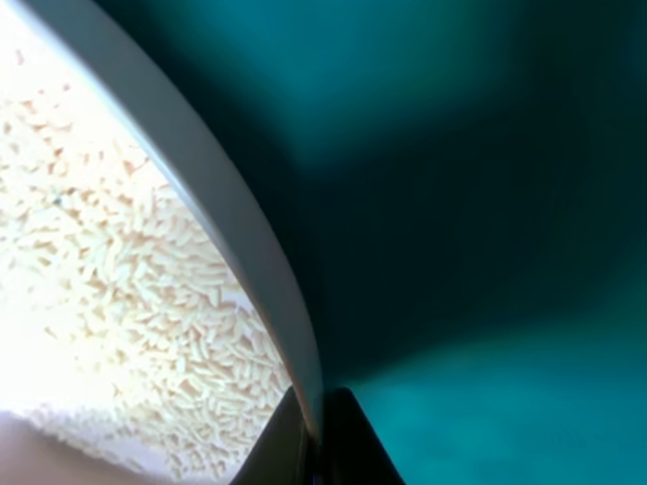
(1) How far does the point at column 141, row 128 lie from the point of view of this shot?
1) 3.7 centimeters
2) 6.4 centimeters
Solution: 2
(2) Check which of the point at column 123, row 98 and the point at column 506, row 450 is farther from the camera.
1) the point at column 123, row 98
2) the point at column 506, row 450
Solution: 2
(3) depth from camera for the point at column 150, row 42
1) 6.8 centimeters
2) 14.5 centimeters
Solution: 1
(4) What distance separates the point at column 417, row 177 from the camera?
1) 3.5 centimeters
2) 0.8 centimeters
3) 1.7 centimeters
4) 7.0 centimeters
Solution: 4
